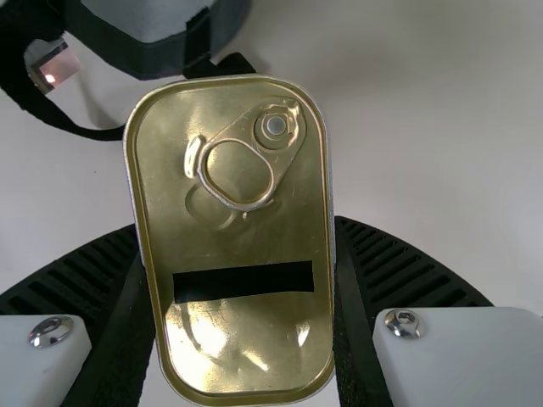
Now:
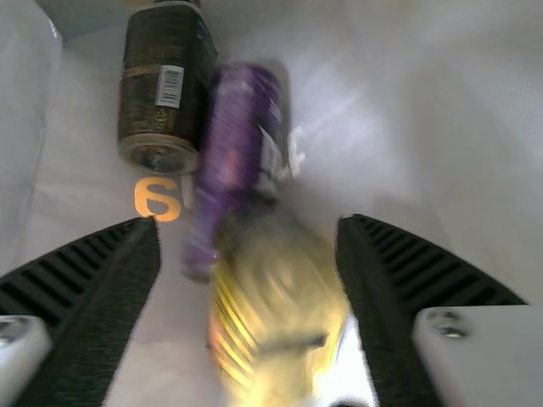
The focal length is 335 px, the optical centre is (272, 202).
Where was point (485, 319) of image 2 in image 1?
on the gripper
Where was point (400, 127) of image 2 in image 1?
out of view
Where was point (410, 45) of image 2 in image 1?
out of view
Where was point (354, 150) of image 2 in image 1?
out of view
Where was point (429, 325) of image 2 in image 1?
on the gripper
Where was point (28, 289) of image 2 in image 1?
on the gripper
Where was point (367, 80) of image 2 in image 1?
out of view
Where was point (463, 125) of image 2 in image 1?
out of view
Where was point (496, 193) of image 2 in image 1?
out of view
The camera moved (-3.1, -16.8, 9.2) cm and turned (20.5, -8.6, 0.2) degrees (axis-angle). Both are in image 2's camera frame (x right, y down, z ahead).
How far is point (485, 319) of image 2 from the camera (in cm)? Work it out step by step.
Match in image 1: it moves with the camera, so can't triangulate
Depth by eye ≈ 6.4 cm
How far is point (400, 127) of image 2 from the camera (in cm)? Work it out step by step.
Match in image 1: out of view, so can't triangulate
Depth by eye ≈ 26.4 cm
